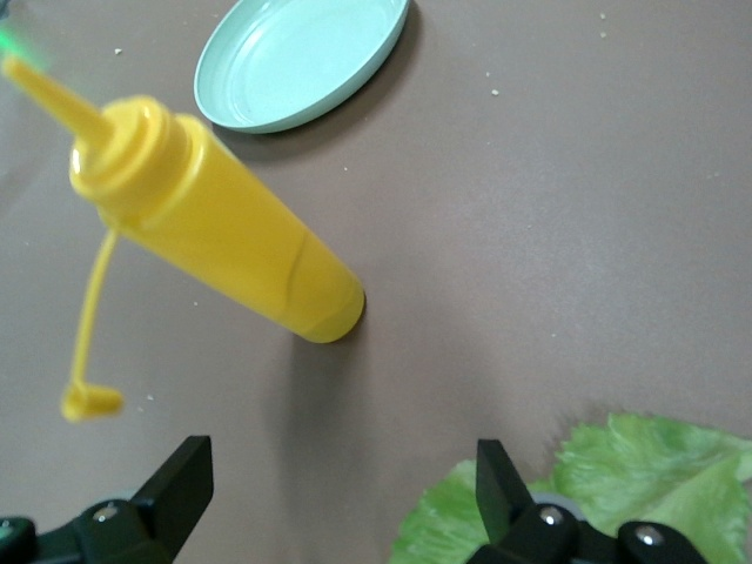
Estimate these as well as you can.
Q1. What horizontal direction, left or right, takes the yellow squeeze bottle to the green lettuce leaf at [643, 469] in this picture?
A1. right

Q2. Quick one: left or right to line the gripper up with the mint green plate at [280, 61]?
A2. left

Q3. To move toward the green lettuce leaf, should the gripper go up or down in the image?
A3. down

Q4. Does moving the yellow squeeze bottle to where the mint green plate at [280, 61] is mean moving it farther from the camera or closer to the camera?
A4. farther

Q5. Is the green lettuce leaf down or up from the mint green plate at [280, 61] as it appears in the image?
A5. down

